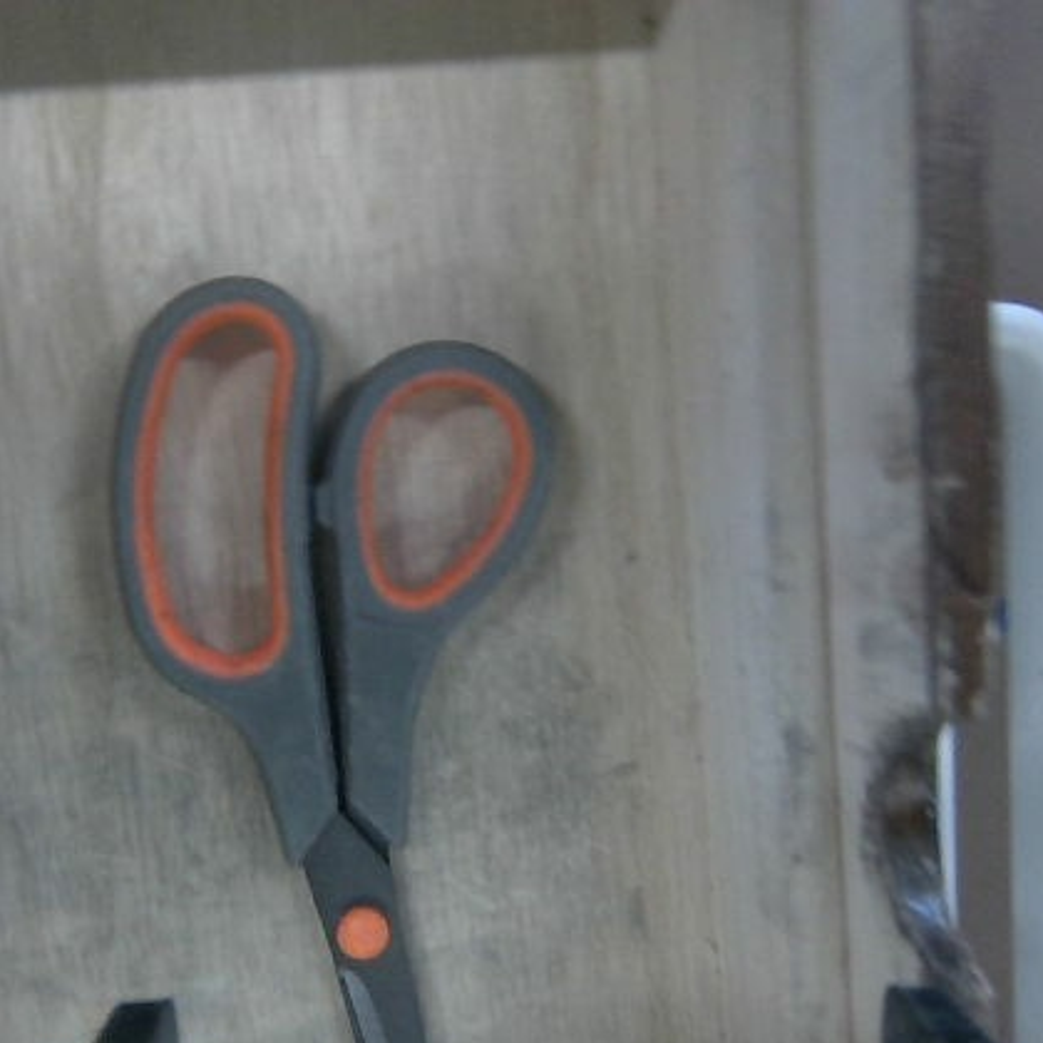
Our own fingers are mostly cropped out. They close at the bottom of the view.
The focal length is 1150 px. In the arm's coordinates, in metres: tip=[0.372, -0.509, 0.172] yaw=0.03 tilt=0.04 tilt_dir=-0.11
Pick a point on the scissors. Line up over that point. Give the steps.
Scissors: at (343, 746)
Spot straight below the gripper: (488, 859)
Offset right in the image ≈ -0.027 m
Offset up in the image ≈ 0.025 m
Image right, in the arm's axes = (cos(yaw), sin(yaw)) = (cos(0.03), sin(0.03)) = (1.000, 0.030)
Image up, in the arm's axes = (-sin(yaw), cos(yaw)) = (-0.030, 1.000)
Move = offset right * image right + offset up * image up = -0.027 * (1.000, 0.030) + 0.025 * (-0.030, 1.000) = (-0.028, 0.024) m
Target = tip + move = (0.372, -0.509) + (-0.028, 0.024) = (0.344, -0.485) m
Length of the move = sqrt((-0.028)^2 + 0.024^2) = 0.037 m
Lined up already (within 0.02 m)? 0.037 >= 0.02, so no
